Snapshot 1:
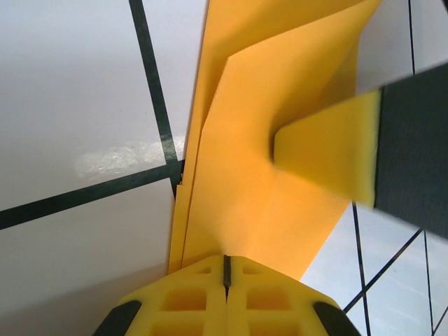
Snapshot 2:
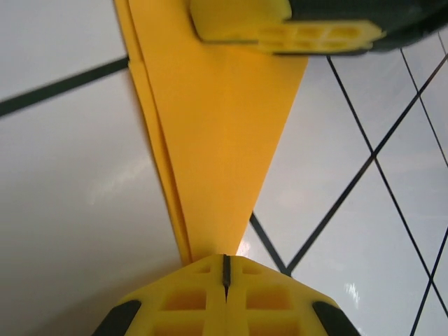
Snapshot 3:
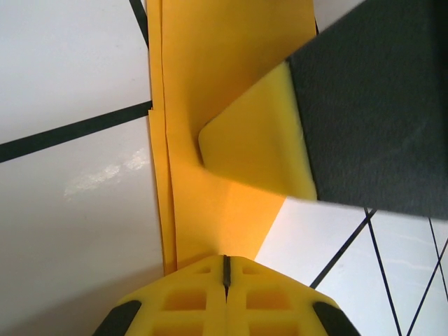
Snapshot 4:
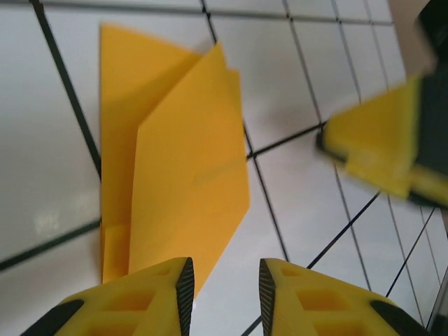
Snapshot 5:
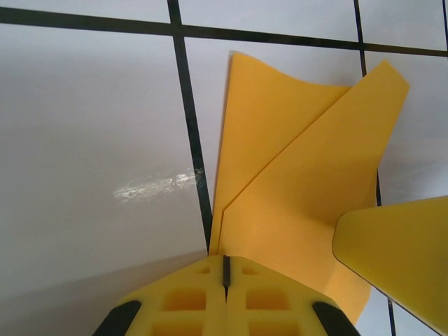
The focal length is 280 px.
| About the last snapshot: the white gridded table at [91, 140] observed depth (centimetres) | 7.7 |
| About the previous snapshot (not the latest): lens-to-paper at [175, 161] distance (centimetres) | 15.1 |
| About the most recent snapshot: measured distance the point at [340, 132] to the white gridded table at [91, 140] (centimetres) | 10.5 |
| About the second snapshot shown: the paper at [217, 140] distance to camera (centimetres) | 10.5 |
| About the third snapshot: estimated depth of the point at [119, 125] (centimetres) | 8.1 |
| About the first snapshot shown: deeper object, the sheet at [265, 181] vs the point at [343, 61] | point at [343, 61] |
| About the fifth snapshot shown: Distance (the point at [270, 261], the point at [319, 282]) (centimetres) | 3.0 |
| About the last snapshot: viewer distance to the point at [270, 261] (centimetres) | 10.7 |
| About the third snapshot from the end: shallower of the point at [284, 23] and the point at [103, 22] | point at [103, 22] |
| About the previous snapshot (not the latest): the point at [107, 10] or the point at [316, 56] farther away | point at [316, 56] |
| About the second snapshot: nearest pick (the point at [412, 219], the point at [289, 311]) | point at [289, 311] |
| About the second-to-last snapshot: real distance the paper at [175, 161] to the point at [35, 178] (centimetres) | 6.4 |
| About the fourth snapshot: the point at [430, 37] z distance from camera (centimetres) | 16.9 |
